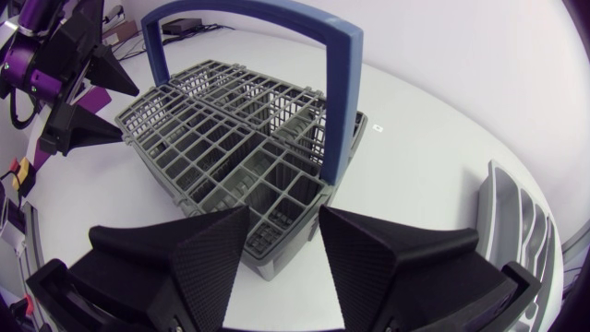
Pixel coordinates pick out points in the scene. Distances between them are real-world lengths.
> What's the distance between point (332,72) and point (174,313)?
4.7 in.
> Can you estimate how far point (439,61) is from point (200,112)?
22.0 in.
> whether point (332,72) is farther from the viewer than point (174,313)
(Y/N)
Y.
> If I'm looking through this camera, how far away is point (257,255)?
4.9 in.
